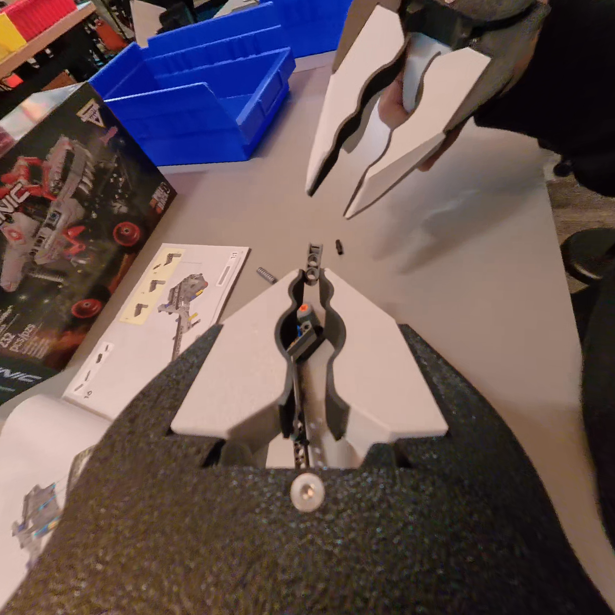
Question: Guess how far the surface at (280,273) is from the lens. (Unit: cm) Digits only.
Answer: 27.5

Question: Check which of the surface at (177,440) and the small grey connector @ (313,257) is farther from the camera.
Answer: small grey connector @ (313,257)

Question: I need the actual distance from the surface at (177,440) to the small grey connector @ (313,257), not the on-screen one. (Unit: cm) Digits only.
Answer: 10.2

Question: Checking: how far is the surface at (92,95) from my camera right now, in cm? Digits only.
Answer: 28.3

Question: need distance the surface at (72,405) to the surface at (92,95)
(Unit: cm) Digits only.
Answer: 30.7

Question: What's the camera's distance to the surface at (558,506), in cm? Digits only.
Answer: 14.8

